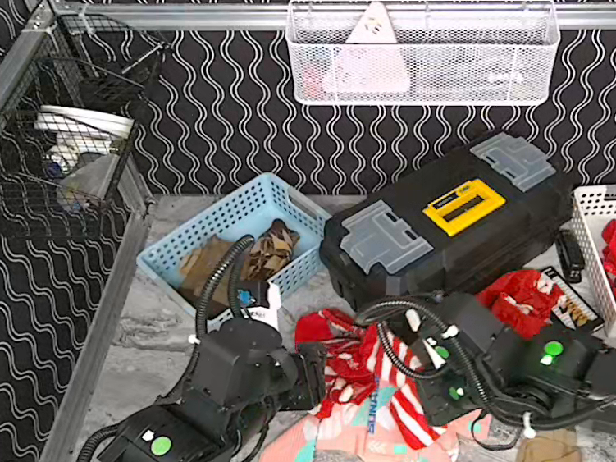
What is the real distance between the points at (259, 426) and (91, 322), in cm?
66.2
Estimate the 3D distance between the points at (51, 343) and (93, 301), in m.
0.158
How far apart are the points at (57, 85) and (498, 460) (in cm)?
92.1
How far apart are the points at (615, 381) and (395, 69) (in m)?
0.572
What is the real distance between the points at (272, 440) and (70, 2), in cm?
73.2
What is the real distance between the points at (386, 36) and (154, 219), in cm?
60.8
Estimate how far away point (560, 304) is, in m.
1.039
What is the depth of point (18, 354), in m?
0.878
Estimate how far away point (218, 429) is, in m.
0.530
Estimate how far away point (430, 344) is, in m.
0.582
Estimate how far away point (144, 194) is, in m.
1.238
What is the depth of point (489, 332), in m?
0.581
